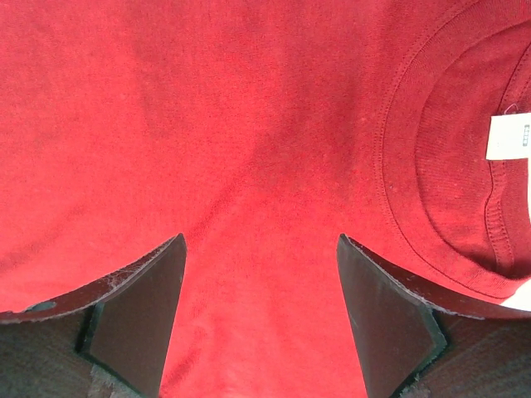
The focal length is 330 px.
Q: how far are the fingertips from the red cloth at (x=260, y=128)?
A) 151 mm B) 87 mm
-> B
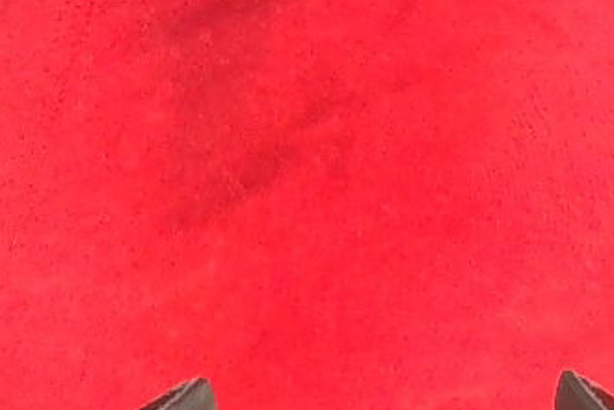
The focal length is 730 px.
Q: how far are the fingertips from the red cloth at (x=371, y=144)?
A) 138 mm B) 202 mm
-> A
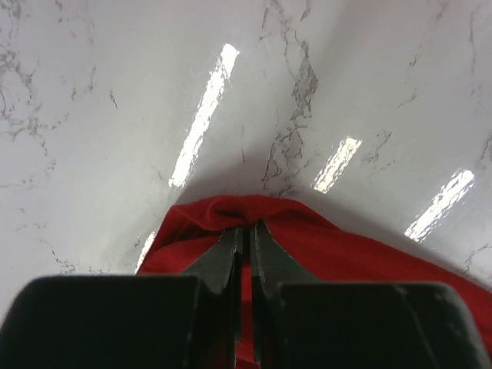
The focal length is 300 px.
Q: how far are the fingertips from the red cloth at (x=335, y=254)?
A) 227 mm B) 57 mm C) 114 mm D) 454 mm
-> B
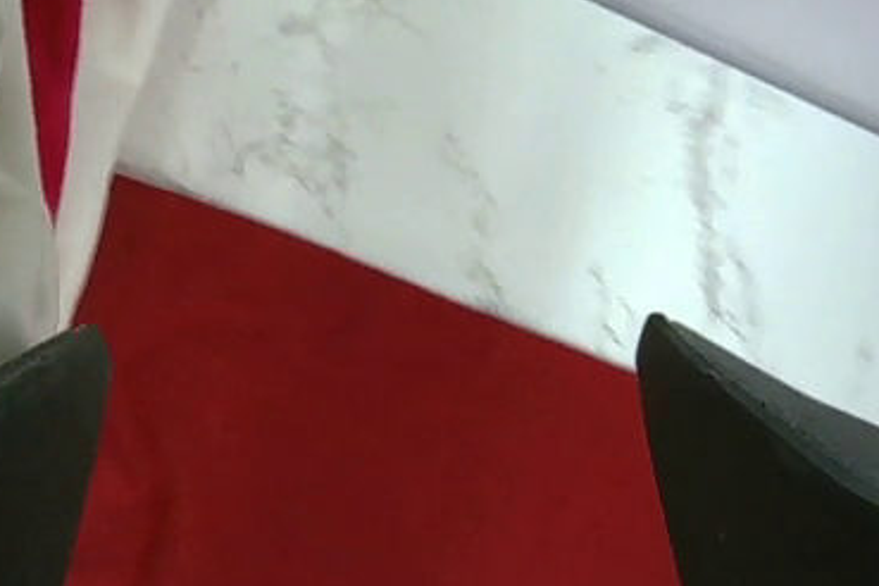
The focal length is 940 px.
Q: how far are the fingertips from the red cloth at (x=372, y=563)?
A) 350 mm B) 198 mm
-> B
